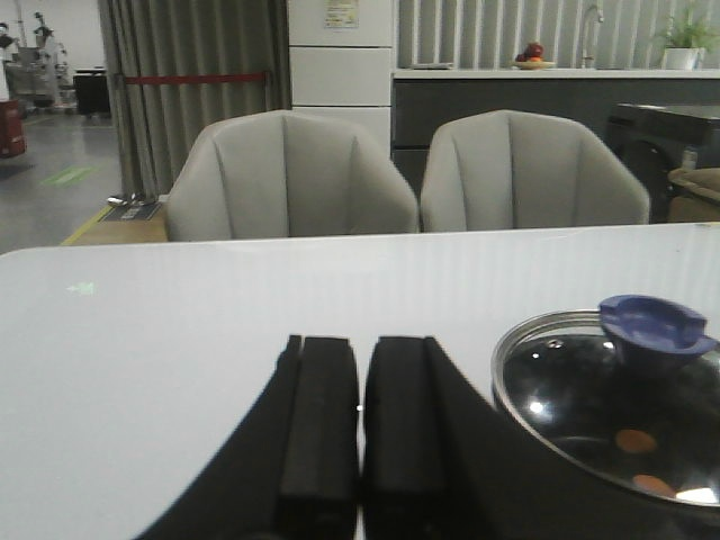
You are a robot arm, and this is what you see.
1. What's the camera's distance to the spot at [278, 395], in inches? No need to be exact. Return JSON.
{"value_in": 4}
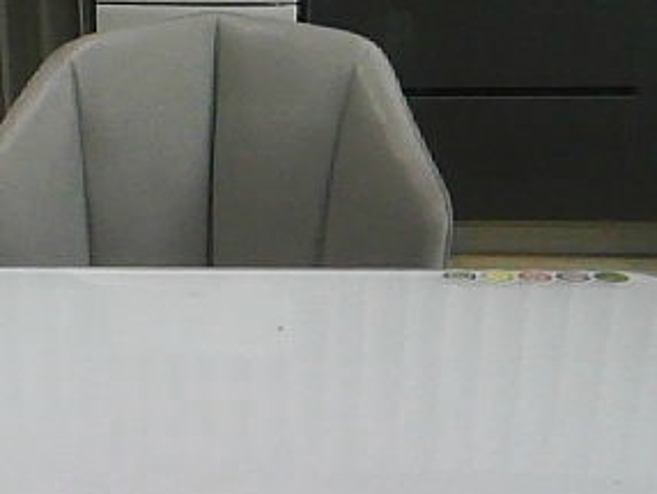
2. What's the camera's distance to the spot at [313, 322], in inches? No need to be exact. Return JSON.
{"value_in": 31}
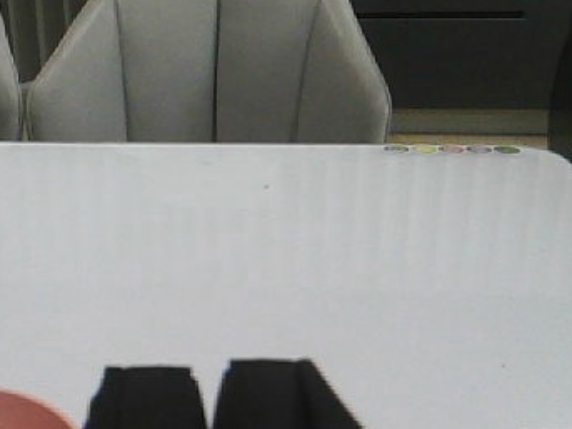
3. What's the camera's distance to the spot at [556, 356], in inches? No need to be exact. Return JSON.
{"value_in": 20}
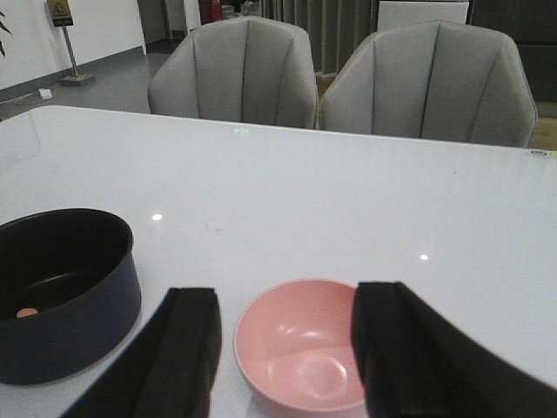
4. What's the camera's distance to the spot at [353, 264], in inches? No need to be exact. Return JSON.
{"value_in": 20}
